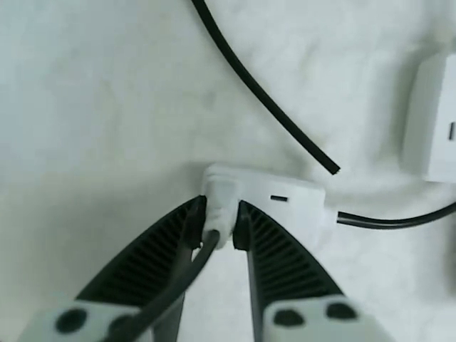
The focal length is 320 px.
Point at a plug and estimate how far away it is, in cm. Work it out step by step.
Location: (429, 138)
Endpoints: (428, 58), (428, 180)
Apparent size = 180 − 58 = 122 px
Physical size ≈ 4.6 cm
Depth = focal length × physical size ÷ apparent size = 320 × 4.6 ÷ 122 = 12.1 cm
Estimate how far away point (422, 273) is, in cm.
13.8
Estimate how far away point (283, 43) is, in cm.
12.4
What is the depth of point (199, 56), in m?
0.127
